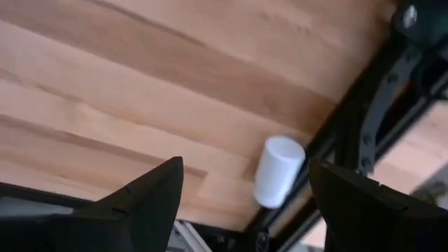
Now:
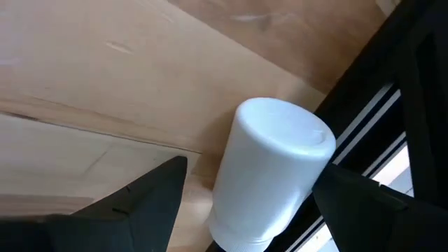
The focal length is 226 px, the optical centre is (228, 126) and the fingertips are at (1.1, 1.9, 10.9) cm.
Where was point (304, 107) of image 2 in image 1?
[297, 141]
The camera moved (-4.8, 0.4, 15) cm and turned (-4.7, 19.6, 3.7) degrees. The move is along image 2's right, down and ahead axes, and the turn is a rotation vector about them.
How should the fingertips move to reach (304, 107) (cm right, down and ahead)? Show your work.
Same point in image 1: (297, 141)
Lens distortion: small
Corrected for the turn = (297, 141) rotated by (4.7, -19.6, -3.7) degrees = (218, 120)
Parallax in x = 218 − 304 = -86 px
Pixels from centre = 218 − 228 = -10 px
Depth = (focal length × move right − pixels from centre × move ahead) ÷ parallax = (226 × (-4.8) − (-10) × 15) ÷ (-86) = (-1084.8 − (-150)) ÷ (-86) = -934.8 ÷ (-86) = 10.9 cm
Right of the camera = (x − centre x) × depth ÷ focal length = (304 − 228) × 10.9 ÷ 226 = 3.7 cm
Down from the camera = (y − centre y) × depth ÷ focal length = (107 − 126) × 10.9 ÷ 226 = -0.9 cm
Offset = (right, down, depth) − fingertips = (3.7, -0.9, 10.9) − (1.1, 1.9, 10.9) = (2.6, -2.8, 0.0) cm
Between the fingers? no
